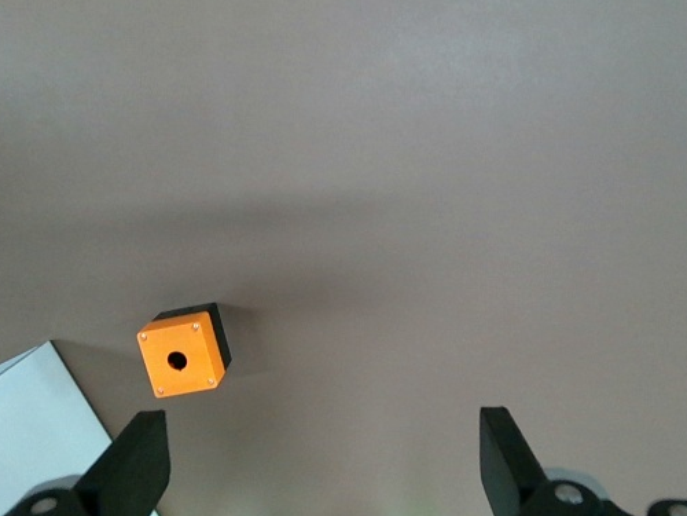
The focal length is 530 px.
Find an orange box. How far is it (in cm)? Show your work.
Position in the image: (183, 344)
Endpoints: (144, 361), (225, 341)
Apparent size = √((225 − 144)² + (361 − 341)²) = 83 px
True size ≈ 8.9 cm
Depth = focal length × true size ÷ apparent size = 530 × 8.9 ÷ 83 = 56.8 cm
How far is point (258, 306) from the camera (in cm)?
62.6
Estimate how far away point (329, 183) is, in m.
0.593
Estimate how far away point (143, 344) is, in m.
0.577
